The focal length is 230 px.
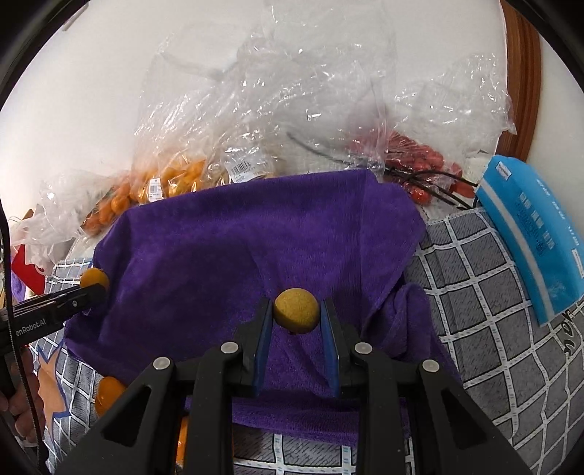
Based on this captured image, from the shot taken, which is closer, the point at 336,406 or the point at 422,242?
the point at 336,406

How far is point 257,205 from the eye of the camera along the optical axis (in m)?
0.227

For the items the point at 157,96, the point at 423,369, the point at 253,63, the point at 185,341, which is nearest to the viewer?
the point at 423,369

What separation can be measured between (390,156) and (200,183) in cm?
24.0

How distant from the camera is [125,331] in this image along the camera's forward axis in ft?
0.545

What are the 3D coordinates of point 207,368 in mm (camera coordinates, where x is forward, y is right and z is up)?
(62, -29, -39)

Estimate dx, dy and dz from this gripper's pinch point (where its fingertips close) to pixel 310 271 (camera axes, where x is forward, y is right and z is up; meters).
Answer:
(0.051, 0.010, 0.019)

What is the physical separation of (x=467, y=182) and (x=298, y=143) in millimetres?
204

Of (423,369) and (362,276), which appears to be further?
(362,276)

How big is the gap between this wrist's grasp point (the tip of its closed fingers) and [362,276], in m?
0.058

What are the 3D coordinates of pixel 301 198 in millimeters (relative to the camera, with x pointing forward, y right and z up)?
(217, 5, 49)

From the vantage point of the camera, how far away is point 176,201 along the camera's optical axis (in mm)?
237

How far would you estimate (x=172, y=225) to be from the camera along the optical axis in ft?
0.804

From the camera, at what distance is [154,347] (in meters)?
0.154

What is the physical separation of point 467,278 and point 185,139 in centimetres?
36.7

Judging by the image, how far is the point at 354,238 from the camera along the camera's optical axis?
19.0cm

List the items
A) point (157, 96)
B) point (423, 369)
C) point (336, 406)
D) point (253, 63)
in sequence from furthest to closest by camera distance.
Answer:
point (157, 96) > point (253, 63) > point (336, 406) > point (423, 369)

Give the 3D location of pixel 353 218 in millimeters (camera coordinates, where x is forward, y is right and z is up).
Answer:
(198, 51, 27)

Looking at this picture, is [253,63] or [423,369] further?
[253,63]

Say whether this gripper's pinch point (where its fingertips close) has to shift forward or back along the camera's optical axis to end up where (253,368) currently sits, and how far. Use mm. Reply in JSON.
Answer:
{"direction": "back", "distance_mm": 61}

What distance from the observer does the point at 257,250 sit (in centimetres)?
20.3

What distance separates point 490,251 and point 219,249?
25.7cm

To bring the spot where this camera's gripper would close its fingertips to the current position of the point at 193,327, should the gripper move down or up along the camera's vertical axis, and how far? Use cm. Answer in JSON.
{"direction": "down", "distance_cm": 2.8}

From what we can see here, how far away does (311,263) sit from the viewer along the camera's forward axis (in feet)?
0.607

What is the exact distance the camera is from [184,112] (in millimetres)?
243

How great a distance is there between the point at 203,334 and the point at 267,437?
94 millimetres

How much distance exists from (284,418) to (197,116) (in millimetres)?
336
